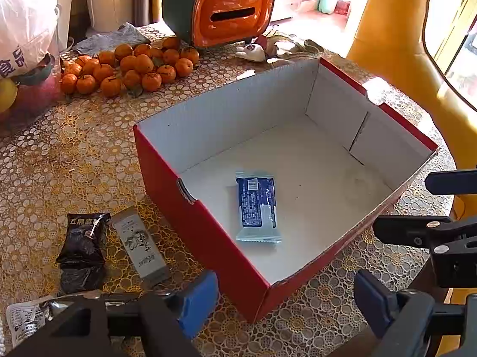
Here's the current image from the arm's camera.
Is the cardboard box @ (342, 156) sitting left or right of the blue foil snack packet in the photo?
right
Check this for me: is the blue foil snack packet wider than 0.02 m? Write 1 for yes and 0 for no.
1
